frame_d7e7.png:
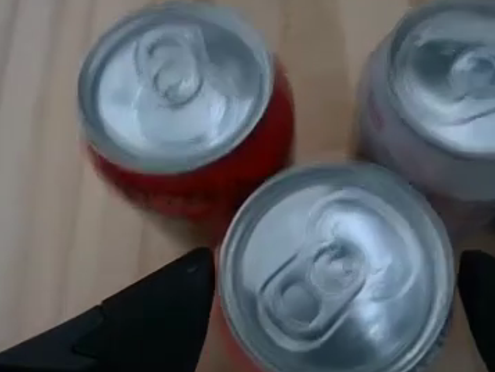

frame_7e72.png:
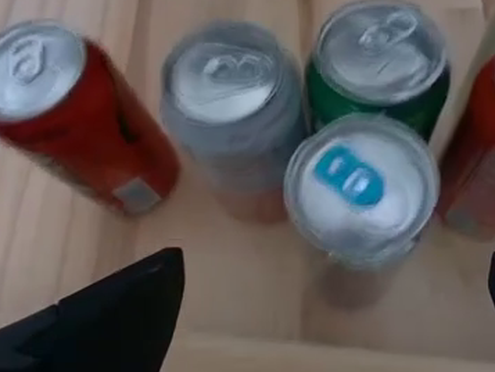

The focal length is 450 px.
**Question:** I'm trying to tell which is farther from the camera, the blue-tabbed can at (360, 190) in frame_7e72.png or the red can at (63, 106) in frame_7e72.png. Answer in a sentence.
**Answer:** Of the blue-tabbed can at (360, 190) in frame_7e72.png and the red can at (63, 106) in frame_7e72.png, the more remote from the camera is the red can.

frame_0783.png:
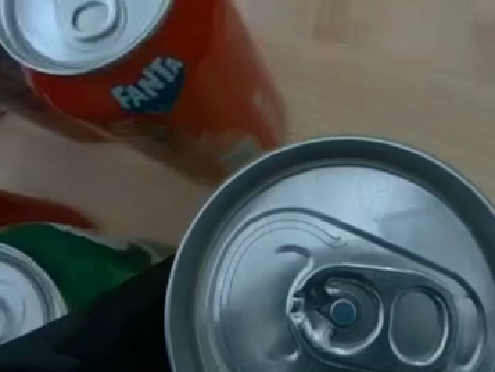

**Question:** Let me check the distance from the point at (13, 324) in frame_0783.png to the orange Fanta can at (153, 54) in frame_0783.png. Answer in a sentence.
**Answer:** The Euclidean distance from the point at (13, 324) in frame_0783.png to the orange Fanta can at (153, 54) in frame_0783.png measures 8.1cm.

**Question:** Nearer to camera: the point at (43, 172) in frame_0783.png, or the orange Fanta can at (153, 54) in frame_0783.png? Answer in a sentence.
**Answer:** Comparing the point at (43, 172) in frame_0783.png and the orange Fanta can at (153, 54) in frame_0783.png, the smaller distance from the camera belongs to the orange Fanta can at (153, 54) in frame_0783.png.

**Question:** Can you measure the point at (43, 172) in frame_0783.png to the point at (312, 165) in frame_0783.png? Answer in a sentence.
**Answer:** The direct distance between the point at (43, 172) in frame_0783.png and the point at (312, 165) in frame_0783.png works out to 22.2cm.

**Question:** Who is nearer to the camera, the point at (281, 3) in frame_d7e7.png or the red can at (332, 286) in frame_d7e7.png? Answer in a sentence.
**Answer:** Out of the point at (281, 3) in frame_d7e7.png and the red can at (332, 286) in frame_d7e7.png, closest to the camera is the red can at (332, 286) in frame_d7e7.png.

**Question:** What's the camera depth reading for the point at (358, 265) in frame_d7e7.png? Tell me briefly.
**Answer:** The depth of the point at (358, 265) in frame_d7e7.png is 10.4cm.

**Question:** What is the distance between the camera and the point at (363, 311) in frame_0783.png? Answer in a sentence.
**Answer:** The distance from the camera to the point at (363, 311) in frame_0783.png is 7.3cm.

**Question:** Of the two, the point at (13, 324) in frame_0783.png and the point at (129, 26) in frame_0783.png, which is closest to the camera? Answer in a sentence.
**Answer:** Of the point at (13, 324) in frame_0783.png and the point at (129, 26) in frame_0783.png, the shallower in depth is the point at (13, 324) in frame_0783.png.

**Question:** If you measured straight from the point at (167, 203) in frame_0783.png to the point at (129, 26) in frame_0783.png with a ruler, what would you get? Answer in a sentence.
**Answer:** As the crow flies, the point at (167, 203) in frame_0783.png to the point at (129, 26) in frame_0783.png is 12.0cm.

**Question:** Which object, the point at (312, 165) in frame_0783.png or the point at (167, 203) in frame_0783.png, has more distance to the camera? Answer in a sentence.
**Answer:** Out of the point at (312, 165) in frame_0783.png and the point at (167, 203) in frame_0783.png, the one further from the camera is the point at (167, 203) in frame_0783.png.

